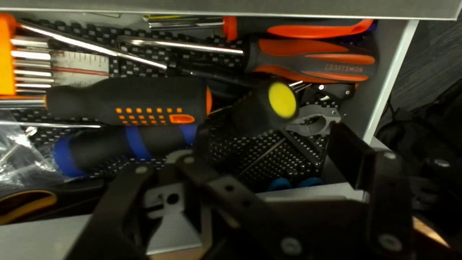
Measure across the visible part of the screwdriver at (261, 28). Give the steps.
Real size ≈ 15.5 cm
Opposite edges: (149, 27), (365, 30)
Size in the image = √((365 − 149)² + (30 − 27)²) = 216 px
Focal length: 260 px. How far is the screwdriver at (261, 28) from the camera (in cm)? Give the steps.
Distance from the camera = focal length × real size / size in the image = 260 × 15.5 / 216 = 18.7 cm
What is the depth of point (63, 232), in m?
0.174
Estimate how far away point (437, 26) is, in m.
1.167
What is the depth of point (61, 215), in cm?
22.7
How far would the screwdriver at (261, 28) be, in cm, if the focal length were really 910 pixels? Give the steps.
Distance from the camera = focal length × real size / size in the image = 910 × 15.5 / 216 = 65.3 cm
